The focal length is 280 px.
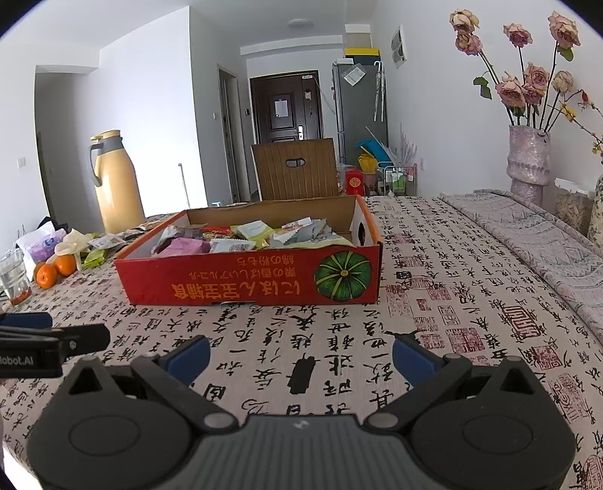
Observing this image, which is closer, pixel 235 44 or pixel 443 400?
pixel 443 400

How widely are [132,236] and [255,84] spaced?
458.1 centimetres

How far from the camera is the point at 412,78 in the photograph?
156.4 centimetres

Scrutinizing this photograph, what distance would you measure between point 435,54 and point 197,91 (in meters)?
2.332

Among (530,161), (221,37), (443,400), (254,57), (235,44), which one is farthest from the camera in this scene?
(254,57)

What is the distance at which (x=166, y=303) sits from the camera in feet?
1.053

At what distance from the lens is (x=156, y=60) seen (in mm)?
2036

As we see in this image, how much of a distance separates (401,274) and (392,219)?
0.243 metres

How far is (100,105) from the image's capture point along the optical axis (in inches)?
87.91

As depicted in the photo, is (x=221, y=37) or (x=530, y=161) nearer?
(x=530, y=161)

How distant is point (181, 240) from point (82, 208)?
3835 millimetres

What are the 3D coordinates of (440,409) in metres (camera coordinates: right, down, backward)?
(0.033, 0.033, -0.056)

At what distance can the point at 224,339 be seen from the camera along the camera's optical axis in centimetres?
26.3

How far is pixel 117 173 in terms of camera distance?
0.628m

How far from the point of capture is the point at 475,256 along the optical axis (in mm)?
374

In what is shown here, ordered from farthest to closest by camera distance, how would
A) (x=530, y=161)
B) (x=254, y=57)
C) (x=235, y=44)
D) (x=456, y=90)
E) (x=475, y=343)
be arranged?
(x=254, y=57)
(x=235, y=44)
(x=456, y=90)
(x=530, y=161)
(x=475, y=343)

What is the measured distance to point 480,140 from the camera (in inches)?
35.74

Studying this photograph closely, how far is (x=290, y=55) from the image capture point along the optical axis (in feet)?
11.924

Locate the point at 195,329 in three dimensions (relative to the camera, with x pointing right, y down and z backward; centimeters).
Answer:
(-11.4, 6.1, -28.0)

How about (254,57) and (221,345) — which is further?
(254,57)

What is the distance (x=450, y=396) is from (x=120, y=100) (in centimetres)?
360.7

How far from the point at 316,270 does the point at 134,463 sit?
0.249 m

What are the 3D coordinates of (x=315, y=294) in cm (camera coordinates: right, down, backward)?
(1.4, 2.3, -29.4)
